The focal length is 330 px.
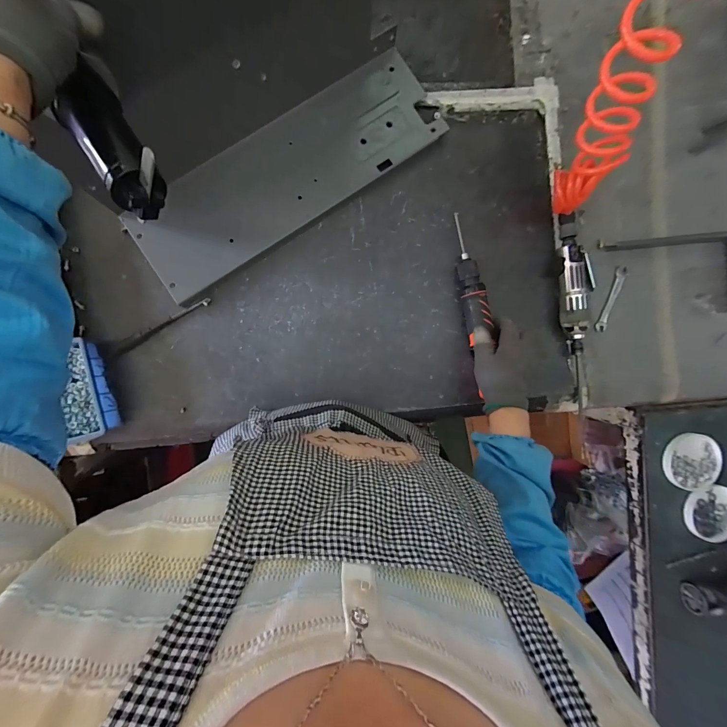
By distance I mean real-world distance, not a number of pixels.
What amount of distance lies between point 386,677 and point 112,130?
47.4 centimetres

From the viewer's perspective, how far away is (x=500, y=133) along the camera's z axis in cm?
57.8

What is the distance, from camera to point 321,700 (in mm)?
144

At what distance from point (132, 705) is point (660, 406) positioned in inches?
32.77

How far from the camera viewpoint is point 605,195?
600mm

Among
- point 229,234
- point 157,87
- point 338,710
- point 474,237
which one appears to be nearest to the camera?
point 338,710

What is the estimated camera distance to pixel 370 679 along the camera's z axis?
0.520 ft

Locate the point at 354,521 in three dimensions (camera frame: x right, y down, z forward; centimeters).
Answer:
(-0.6, 10.6, 22.8)

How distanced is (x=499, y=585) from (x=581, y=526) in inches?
37.85

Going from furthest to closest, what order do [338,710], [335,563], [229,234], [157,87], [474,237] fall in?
[474,237]
[229,234]
[157,87]
[335,563]
[338,710]

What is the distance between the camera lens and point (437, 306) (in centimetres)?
57.0

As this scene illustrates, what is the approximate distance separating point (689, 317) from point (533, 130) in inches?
18.75

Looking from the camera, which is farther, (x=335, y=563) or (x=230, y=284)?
(x=230, y=284)

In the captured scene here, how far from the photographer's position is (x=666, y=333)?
631mm

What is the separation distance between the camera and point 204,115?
1.443 ft

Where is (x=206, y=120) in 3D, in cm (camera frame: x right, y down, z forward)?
(-21.4, -33.1, 44.7)

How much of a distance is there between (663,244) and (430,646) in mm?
787

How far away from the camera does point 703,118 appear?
24.80 inches

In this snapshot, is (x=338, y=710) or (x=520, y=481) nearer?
(x=338, y=710)

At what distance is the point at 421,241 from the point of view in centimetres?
56.6

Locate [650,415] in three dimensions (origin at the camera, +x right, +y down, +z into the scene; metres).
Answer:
(0.542, 0.097, 0.643)

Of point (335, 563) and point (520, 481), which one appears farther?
point (520, 481)

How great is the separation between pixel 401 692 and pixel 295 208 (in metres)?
0.56
